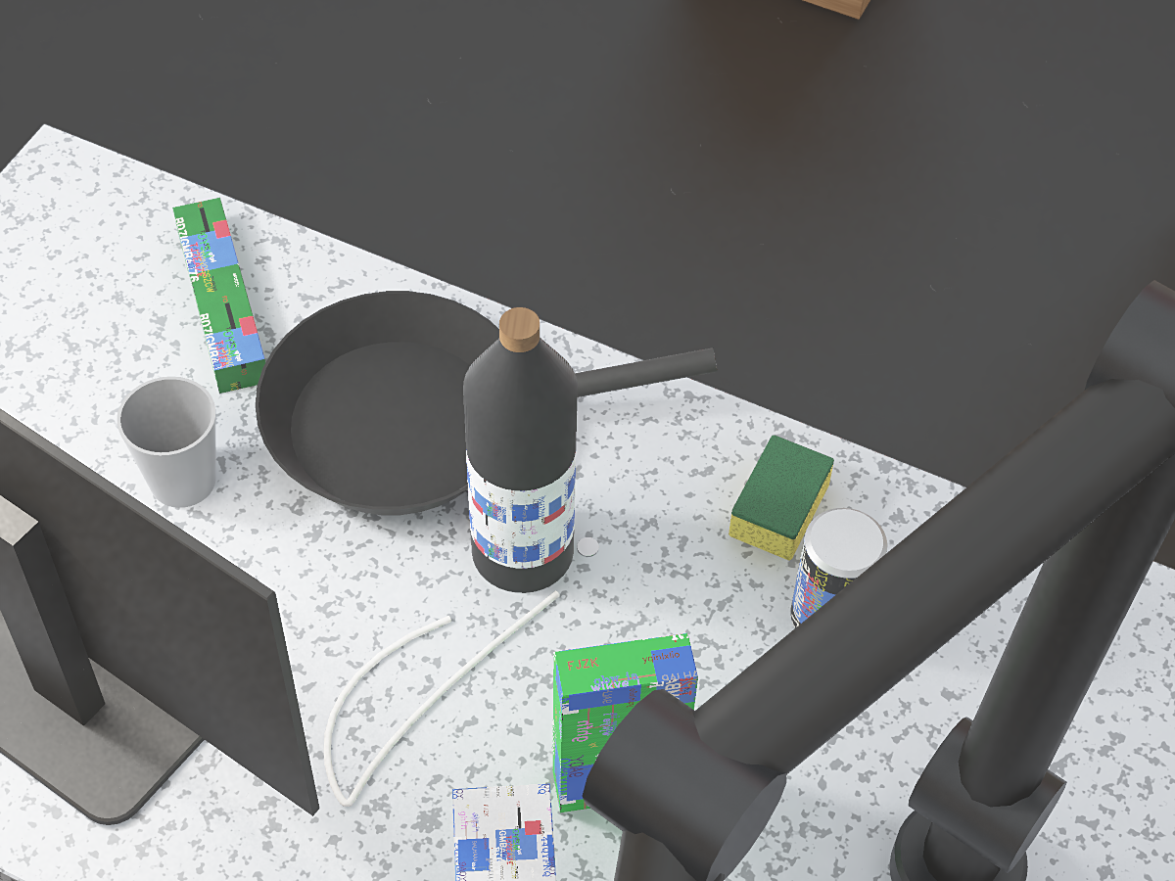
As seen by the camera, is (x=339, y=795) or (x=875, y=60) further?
(x=875, y=60)

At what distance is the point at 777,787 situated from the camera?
3.693 feet

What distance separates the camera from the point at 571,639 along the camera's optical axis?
1706 mm

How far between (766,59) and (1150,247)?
616mm

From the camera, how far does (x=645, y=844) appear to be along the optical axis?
43.75 inches

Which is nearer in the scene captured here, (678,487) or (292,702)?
(292,702)

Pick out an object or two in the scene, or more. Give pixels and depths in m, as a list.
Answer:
- cup (167, 429): 1.777 m
- sponge (780, 497): 1.745 m

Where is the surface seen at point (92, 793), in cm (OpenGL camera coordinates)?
(-39.0, -27.8, -160.7)

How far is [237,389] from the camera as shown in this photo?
1.849 m

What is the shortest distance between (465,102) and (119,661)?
151.9 centimetres

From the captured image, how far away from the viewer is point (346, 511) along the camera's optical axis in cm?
177.6

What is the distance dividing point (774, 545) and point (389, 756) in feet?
1.226

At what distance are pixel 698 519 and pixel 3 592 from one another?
1.947ft

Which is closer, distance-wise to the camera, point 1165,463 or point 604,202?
point 1165,463

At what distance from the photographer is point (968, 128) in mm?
2899

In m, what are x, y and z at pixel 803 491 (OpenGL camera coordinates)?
(0.185, -0.044, -1.749)

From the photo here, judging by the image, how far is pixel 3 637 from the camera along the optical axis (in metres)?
1.686

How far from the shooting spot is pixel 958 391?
262.8 cm
